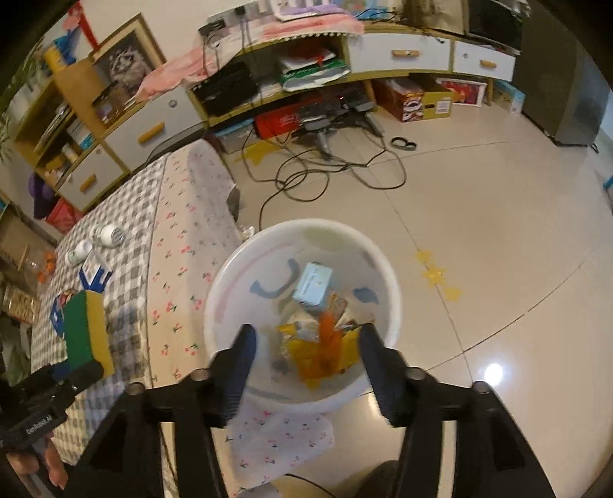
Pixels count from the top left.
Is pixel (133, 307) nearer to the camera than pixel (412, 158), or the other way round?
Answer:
Pixel (133, 307).
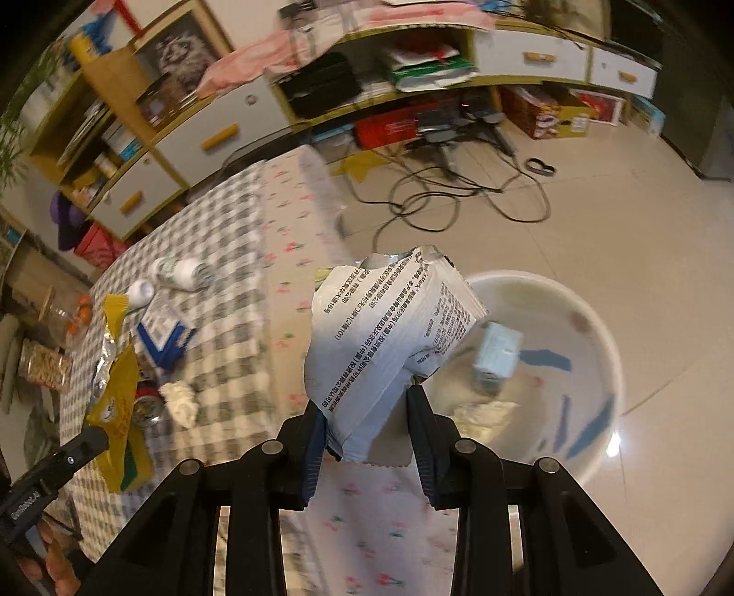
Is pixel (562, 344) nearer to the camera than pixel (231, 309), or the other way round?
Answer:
Pixel (562, 344).
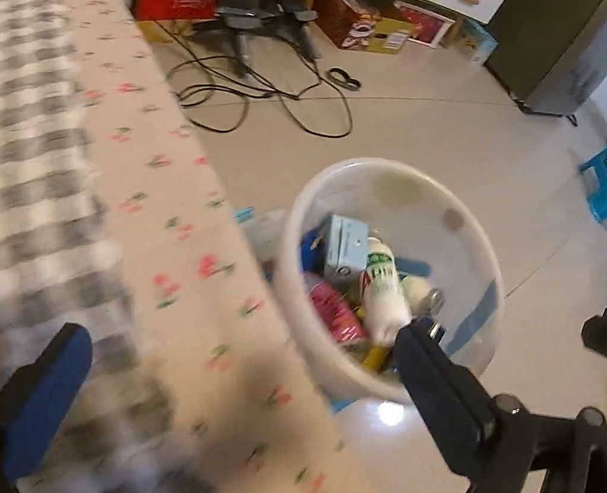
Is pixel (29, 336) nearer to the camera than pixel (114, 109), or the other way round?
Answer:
Pixel (29, 336).
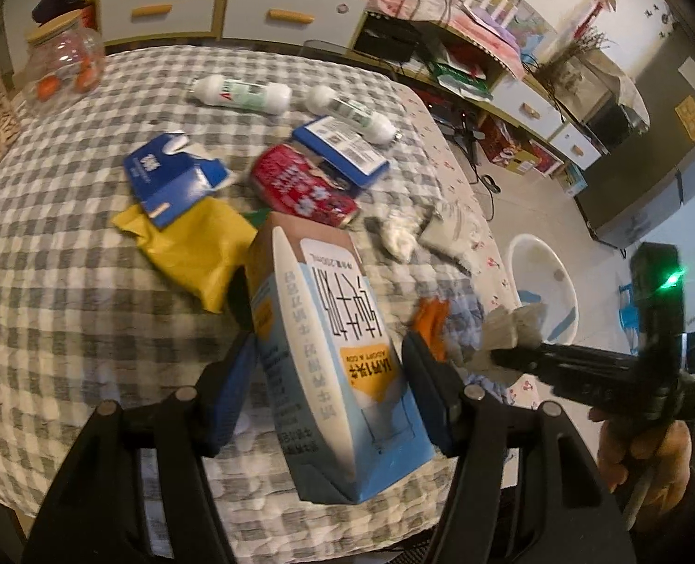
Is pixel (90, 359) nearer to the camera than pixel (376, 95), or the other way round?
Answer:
Pixel (90, 359).
